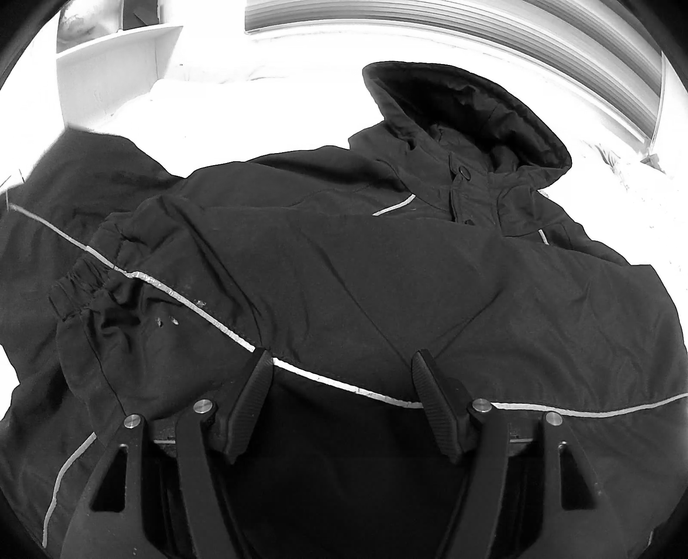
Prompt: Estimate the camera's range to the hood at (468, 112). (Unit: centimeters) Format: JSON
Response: {"value_cm": 26.2}

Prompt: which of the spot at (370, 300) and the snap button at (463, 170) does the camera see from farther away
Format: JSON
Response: {"value": "snap button at (463, 170)"}

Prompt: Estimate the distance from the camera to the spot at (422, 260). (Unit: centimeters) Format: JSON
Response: {"value_cm": 16.0}

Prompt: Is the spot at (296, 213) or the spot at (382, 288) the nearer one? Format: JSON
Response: {"value": "spot at (382, 288)"}

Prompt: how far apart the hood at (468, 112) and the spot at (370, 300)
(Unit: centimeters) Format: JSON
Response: {"value_cm": 30.8}

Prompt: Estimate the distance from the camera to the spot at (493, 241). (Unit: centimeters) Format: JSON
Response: {"value_cm": 16.7}

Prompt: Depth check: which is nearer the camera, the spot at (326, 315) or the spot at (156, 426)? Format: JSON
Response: {"value": "spot at (156, 426)"}

